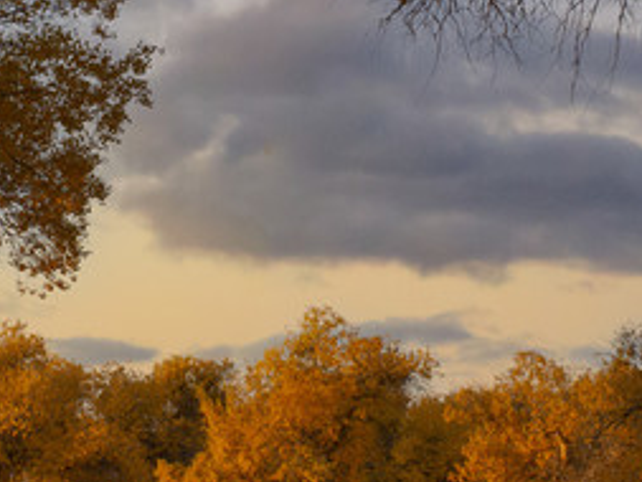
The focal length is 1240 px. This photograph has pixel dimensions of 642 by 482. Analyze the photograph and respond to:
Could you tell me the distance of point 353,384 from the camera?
30.4 m

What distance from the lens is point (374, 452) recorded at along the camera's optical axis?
33.9 meters

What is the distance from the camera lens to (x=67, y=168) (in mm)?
15233

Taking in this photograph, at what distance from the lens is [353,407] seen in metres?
30.7

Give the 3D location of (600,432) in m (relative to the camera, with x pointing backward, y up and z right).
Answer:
(-31.93, -4.93, 7.10)

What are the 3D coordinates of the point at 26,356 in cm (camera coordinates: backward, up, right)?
(-4101, -391, -997)

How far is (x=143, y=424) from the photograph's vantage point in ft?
142

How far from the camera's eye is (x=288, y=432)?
29350 millimetres

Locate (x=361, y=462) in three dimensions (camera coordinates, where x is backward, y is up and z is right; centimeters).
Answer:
(-3209, -581, 102)

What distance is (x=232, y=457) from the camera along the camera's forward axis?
29.2 metres

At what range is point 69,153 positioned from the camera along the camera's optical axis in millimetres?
15377

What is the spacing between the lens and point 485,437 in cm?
3349
